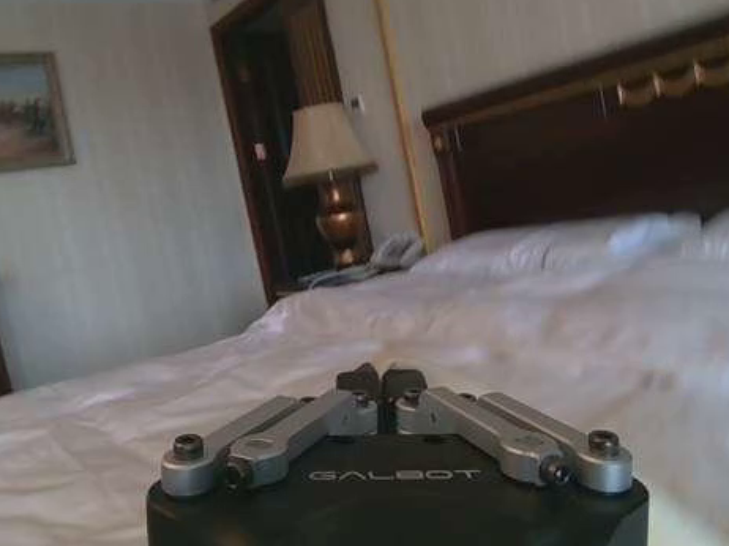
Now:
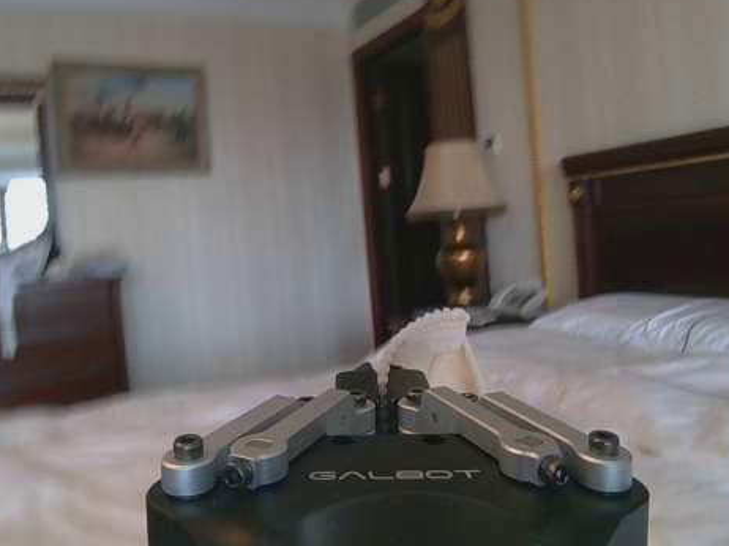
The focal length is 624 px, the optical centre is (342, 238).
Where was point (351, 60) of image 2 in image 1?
[211, 34]
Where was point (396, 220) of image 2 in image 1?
[275, 190]
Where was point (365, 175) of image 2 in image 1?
[239, 149]
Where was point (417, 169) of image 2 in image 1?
[288, 136]
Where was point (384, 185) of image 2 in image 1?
[260, 157]
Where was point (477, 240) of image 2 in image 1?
[353, 200]
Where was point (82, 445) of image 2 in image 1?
out of view
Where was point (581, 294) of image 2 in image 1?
[453, 236]
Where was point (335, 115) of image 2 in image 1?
[201, 92]
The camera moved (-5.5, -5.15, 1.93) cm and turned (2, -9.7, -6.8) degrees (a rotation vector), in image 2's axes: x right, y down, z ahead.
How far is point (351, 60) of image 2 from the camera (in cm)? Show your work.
Match in image 1: (211, 34)
Lens distortion: small
Without the rotation = (211, 34) rotated by (-2, 9.7, 6.8) degrees = (342, 54)
Parallax in x = 342 - 351 = -9 px, too small to triangulate
Depth by eye ~ 394.6 cm
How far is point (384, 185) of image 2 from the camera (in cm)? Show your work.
Match in image 1: (260, 157)
Lens distortion: small
Without the rotation = (260, 157) rotated by (-2, 9.7, 6.8) degrees = (375, 177)
Parallax in x = 375 - 384 = -9 px, too small to triangulate
Depth by eye ~ 389.6 cm
